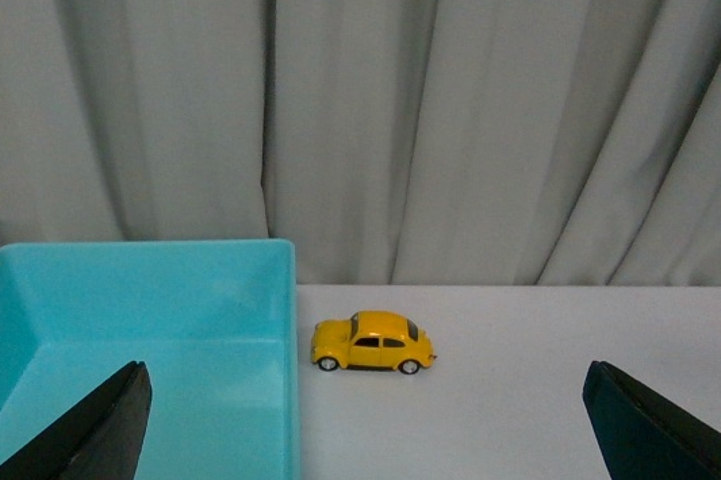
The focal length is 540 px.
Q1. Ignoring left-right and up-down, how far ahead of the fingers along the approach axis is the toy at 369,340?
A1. 272mm

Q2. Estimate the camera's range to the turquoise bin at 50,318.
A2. 472mm

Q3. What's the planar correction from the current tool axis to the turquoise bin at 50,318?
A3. 237mm to the left; 217mm down

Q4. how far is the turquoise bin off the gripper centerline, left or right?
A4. 237mm to the left

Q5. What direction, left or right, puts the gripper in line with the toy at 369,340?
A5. right

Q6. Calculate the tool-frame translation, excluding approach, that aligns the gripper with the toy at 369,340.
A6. 40mm to the right; 216mm down

